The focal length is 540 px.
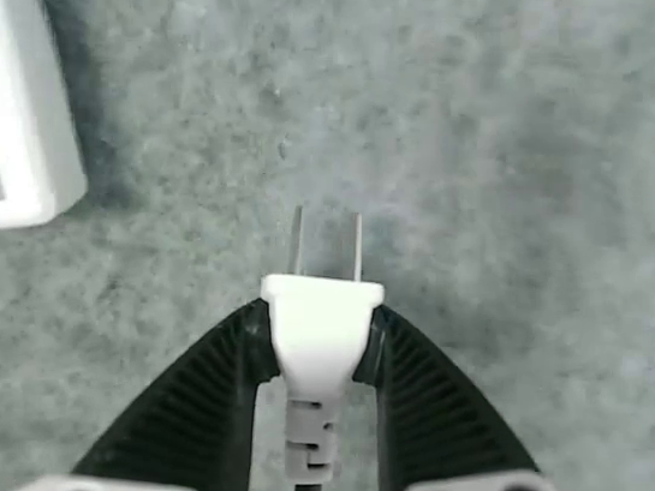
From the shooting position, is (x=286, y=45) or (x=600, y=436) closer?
(x=286, y=45)

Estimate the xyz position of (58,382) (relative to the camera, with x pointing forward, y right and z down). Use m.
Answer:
(0.151, -0.073, 0.037)

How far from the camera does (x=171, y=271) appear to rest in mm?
142

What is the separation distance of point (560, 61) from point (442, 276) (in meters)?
0.063

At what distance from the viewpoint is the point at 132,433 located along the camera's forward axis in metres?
0.087

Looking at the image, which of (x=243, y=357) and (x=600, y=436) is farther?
(x=600, y=436)

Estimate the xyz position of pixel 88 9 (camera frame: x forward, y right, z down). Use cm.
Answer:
(11.4, -5.0, -5.0)

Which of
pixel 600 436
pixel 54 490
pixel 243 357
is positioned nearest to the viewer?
pixel 54 490

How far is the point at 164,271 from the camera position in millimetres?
141

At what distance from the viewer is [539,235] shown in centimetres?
15.2

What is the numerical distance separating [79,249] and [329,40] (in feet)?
0.259

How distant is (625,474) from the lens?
199 millimetres

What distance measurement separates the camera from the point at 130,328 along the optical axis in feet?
0.482

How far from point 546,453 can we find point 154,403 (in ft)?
0.485

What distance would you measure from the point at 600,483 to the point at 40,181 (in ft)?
0.674

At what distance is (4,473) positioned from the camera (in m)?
0.163

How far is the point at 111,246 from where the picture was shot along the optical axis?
0.137 m
